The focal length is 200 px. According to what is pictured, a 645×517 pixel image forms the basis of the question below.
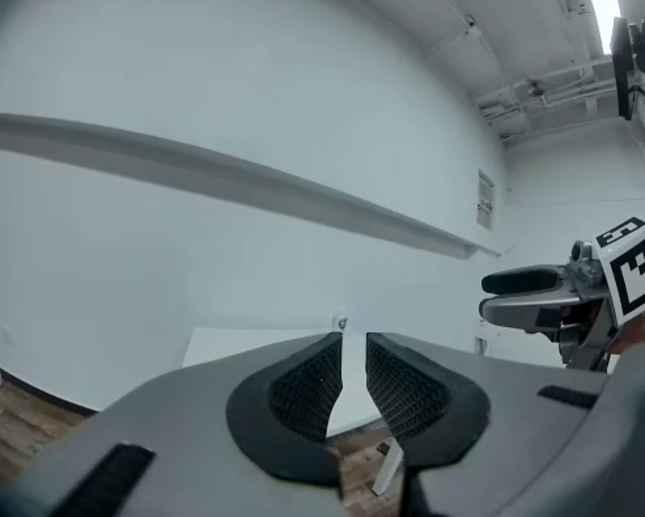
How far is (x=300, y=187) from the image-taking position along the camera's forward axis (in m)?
0.982

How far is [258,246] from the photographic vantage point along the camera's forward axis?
95.2 centimetres

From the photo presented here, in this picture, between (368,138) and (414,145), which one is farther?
(414,145)

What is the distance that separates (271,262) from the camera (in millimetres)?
983

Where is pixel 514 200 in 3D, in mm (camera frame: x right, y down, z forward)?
(2476, -709, 1756)

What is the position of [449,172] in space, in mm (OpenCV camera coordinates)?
(1000, -685, 1269)

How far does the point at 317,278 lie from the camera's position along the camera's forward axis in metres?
1.085

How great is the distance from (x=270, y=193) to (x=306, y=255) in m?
0.370

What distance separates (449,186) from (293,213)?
1222 millimetres

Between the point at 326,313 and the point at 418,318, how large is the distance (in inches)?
32.66

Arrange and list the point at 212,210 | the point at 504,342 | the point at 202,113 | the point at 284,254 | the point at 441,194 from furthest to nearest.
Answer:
the point at 504,342 > the point at 441,194 > the point at 284,254 > the point at 212,210 > the point at 202,113

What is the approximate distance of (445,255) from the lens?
59.64 inches

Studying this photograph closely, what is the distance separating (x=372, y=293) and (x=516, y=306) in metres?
1.150

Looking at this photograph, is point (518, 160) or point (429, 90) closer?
point (429, 90)

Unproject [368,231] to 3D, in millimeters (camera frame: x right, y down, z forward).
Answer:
(280, -168, 1175)

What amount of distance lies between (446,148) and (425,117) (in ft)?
1.044

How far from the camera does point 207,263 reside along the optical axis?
870 mm

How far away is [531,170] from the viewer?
1536mm

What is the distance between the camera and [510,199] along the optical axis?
5.909ft

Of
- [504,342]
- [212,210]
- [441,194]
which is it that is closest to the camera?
[212,210]

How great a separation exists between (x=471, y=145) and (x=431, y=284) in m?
1.460

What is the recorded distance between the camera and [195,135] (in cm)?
65.2

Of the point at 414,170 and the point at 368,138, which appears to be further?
the point at 414,170
